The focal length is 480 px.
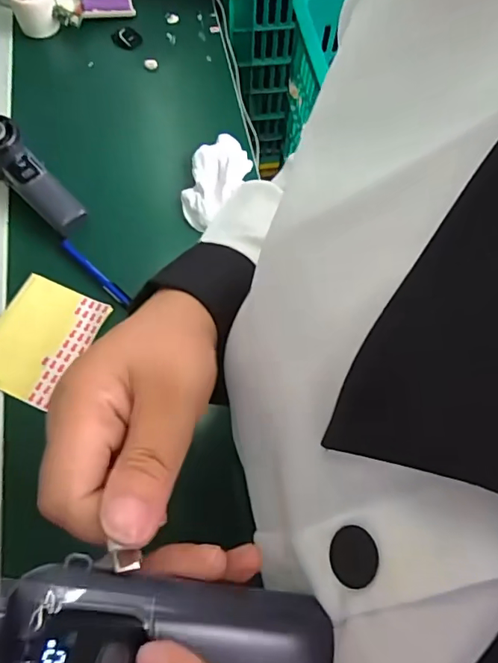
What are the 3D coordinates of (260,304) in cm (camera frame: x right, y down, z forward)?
(0.4, -1.2, 19.7)

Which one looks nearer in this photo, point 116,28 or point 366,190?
point 366,190

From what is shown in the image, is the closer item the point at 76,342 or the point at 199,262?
the point at 199,262

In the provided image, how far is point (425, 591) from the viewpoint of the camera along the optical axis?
15.1 centimetres

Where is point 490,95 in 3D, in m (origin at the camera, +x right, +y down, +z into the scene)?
(0.078, -0.077, 0.153)

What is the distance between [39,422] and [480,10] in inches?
17.83

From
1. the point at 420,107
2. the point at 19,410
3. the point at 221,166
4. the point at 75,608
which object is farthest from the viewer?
the point at 221,166

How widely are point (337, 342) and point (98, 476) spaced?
0.313 ft

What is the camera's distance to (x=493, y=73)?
0.152m

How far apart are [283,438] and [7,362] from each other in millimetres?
382

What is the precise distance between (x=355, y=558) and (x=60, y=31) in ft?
2.482

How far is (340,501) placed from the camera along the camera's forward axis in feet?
0.587

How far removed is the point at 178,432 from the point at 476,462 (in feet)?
0.316

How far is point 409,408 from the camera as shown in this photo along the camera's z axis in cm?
15.7

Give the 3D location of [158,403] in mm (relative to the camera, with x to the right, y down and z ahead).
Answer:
(-33, 25, 178)

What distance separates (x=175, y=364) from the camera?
0.189 meters

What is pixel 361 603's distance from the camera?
16.4cm

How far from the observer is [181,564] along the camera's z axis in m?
0.173

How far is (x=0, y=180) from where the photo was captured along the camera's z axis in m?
0.550

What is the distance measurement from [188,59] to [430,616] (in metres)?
0.709

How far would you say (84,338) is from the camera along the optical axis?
49.2cm

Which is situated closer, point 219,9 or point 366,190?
point 366,190

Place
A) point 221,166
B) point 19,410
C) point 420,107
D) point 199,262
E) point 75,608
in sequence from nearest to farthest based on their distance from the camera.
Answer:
1. point 75,608
2. point 420,107
3. point 199,262
4. point 19,410
5. point 221,166
